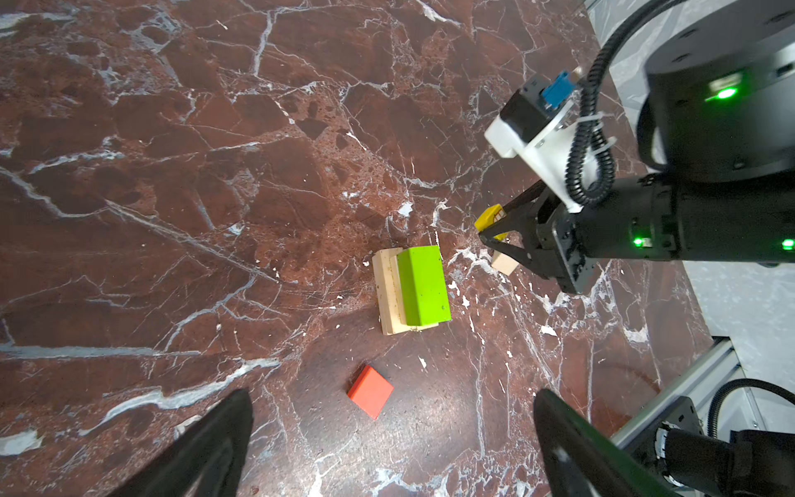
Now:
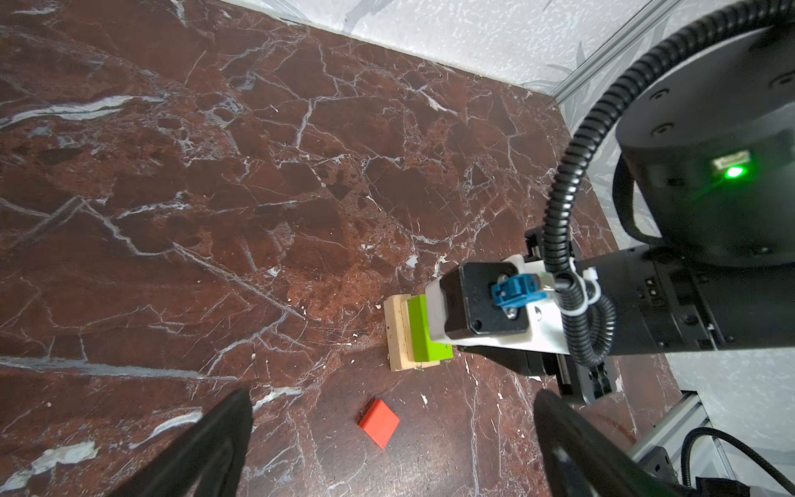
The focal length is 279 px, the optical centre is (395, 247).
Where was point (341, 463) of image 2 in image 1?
[329, 435]
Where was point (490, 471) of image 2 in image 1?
[497, 433]
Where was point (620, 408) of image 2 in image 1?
[644, 358]
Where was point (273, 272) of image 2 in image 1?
[236, 230]
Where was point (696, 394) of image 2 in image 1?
[728, 340]
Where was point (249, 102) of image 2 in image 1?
[187, 17]
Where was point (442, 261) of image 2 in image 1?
[442, 208]
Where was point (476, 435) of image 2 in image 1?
[482, 397]
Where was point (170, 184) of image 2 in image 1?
[94, 128]
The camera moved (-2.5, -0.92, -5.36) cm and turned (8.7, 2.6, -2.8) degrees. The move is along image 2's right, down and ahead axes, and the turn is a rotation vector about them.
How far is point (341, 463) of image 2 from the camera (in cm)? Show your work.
In image 1: (329, 435)
Lens distortion: small, but non-square pixels can throw off triangulation
Depth ≈ 27.1 cm
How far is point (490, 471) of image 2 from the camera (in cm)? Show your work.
In image 1: (497, 433)
Lens distortion: small, but non-square pixels can throw off triangulation
Depth ≈ 33.4 cm
